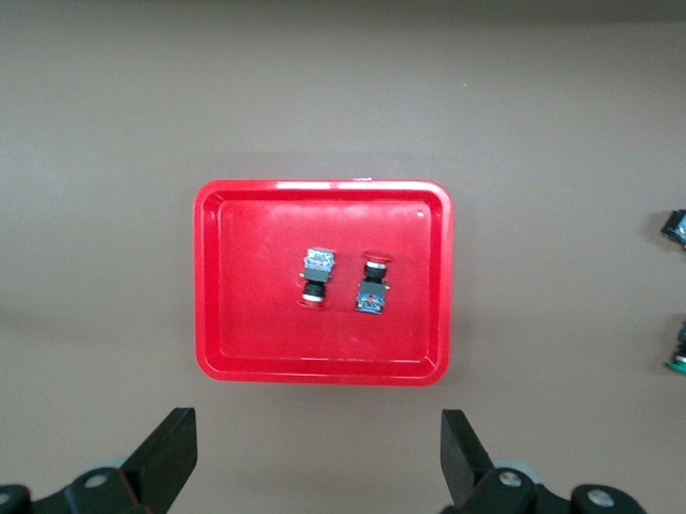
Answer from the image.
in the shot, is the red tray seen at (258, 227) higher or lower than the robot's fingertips Higher.
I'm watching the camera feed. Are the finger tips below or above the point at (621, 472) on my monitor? Above.
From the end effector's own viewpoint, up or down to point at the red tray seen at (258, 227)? Up.
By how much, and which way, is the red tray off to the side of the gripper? Left: 0.109 m.
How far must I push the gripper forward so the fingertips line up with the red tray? 0.406 m.
